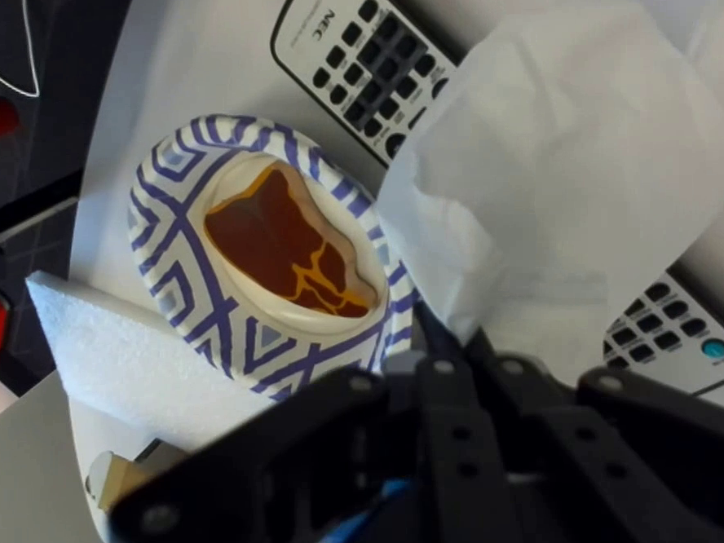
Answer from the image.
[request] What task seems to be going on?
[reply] Moving a white cloth or tissue
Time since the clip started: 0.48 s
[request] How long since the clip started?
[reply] It has been 0.48 s since the clip started.
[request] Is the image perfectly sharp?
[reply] No, it looks somewhat soft, especially around the gripper.
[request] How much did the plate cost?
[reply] I can't tell the plate's price from the photo.
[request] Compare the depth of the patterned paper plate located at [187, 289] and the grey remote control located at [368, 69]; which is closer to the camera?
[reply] the grey remote control
